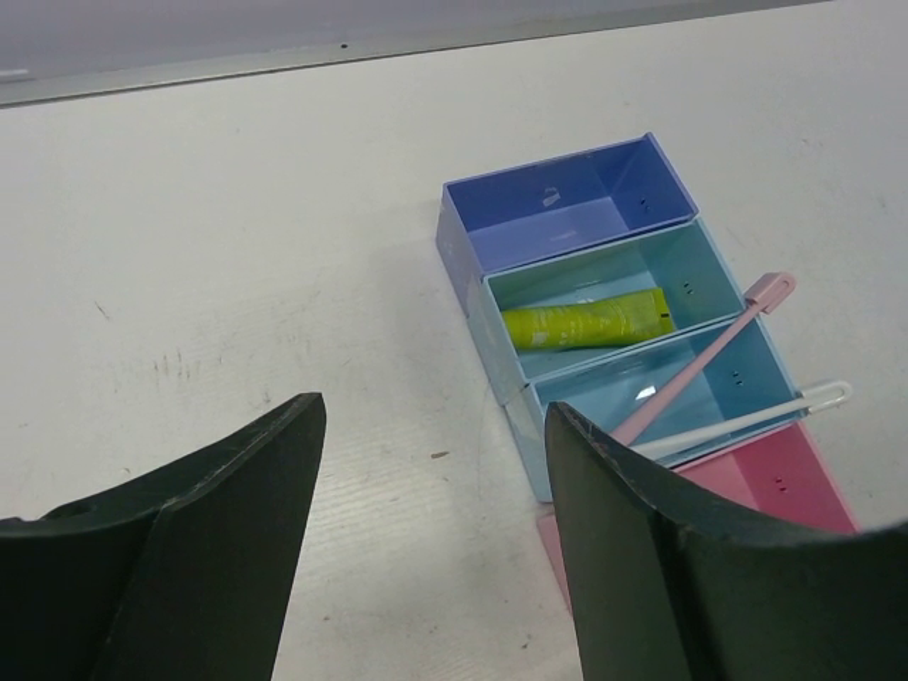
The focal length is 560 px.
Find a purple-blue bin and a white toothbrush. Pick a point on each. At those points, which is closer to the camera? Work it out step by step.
Purple-blue bin: pixel (546, 209), depth ≈ 45.3 cm
White toothbrush: pixel (820, 396), depth ≈ 34.1 cm
Compare the depths: 34.1 < 45.3
Closer: white toothbrush
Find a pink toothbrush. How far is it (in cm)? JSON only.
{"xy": [773, 287], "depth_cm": 35.4}
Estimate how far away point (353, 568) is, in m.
0.353
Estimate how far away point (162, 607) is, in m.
0.069
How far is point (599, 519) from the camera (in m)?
0.092
